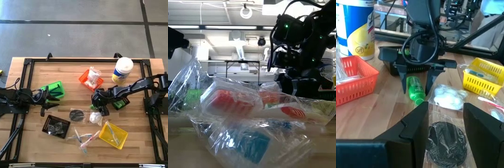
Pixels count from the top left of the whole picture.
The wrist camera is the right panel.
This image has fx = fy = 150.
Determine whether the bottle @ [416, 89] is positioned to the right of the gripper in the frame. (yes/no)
no
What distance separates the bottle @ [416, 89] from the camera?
About 0.363 meters from the camera.
